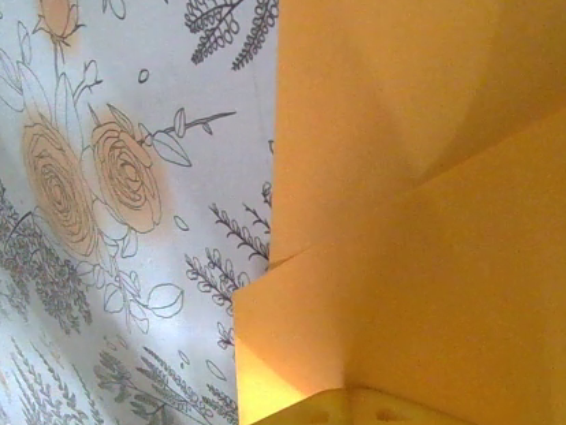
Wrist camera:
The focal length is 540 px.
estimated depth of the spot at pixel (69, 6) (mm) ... 115
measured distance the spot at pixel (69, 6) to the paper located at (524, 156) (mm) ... 98
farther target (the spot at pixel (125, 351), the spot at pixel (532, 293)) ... spot at pixel (125, 351)
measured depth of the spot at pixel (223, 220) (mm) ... 102
